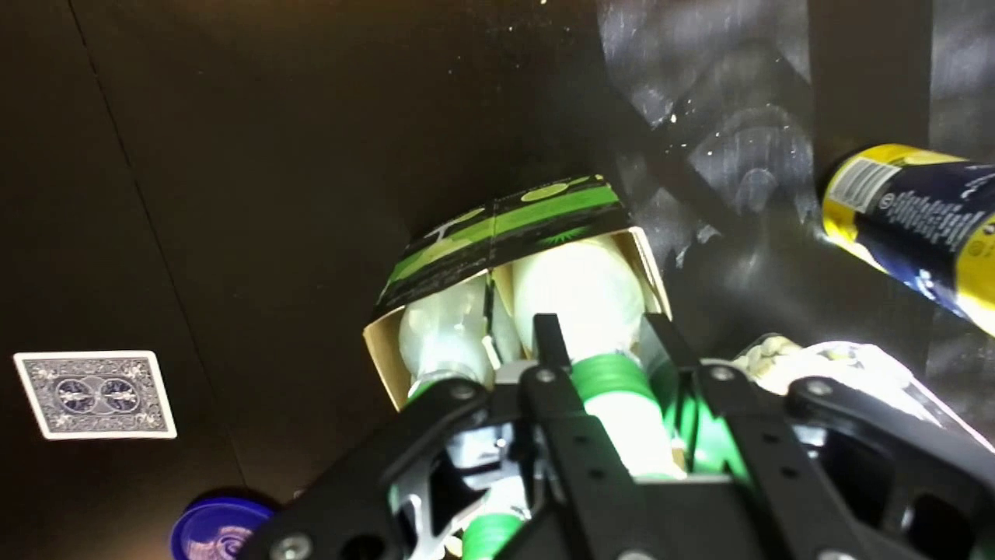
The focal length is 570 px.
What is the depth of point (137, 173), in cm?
31.1
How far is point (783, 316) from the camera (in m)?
0.324
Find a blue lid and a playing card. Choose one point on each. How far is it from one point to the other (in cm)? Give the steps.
Blue lid: pixel (219, 531), depth: about 40.0 cm
Playing card: pixel (97, 393), depth: about 36.5 cm
Gap in the image plane: about 12.0 cm
Depth gap = 40.0 - 36.5 = 3.5 cm
Straight-line distance = sqrt(gap in the image plane^2 + depth gap^2) = sqrt(12.0^2 + 3.5^2) = 12.5 cm
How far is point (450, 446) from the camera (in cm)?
11.0
